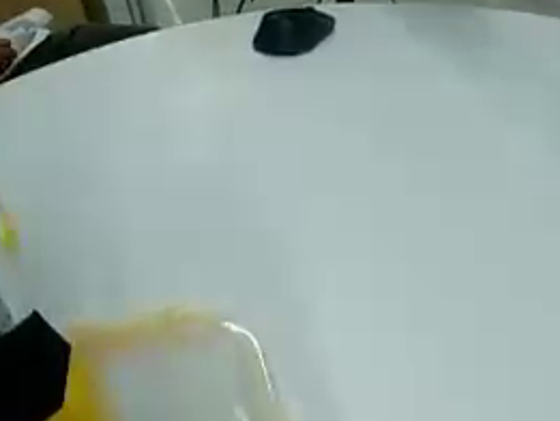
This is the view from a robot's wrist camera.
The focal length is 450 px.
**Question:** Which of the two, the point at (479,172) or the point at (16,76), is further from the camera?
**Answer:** the point at (16,76)

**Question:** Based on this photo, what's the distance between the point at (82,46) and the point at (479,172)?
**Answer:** 72.6cm

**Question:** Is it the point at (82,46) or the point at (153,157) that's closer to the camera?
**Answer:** the point at (153,157)

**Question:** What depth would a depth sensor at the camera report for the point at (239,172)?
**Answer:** 31.9cm

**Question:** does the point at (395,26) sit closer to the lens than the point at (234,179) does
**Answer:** no

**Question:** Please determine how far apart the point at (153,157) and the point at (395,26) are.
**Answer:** 33.2cm

